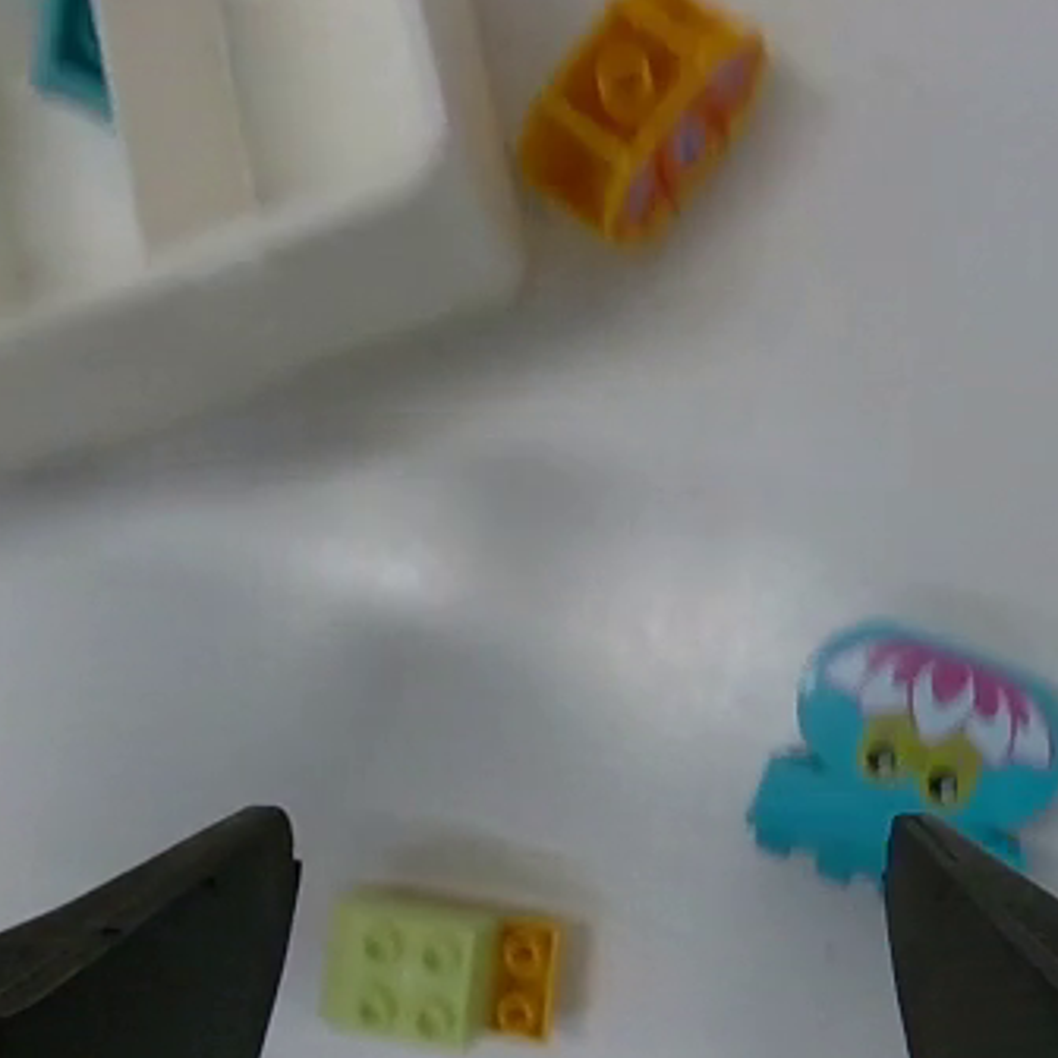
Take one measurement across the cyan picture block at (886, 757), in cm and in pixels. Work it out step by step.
Physical size: about 5.8 cm
Edge pixels: (798, 720), (1033, 820)
Size in pixels = sqrt((1033 - 798)^2 + (820 - 720)^2) = 255 px
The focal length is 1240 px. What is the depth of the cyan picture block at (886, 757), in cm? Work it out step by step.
Distance = focal length * physical size / size in pixels = 1240 * 5.8 / 255 = 28.2 cm
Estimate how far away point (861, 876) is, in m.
0.318
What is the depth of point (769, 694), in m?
0.326
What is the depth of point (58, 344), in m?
0.289
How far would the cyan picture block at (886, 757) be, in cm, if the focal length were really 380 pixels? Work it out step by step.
Distance = focal length * physical size / size in pixels = 380 * 5.8 / 255 = 8.6 cm
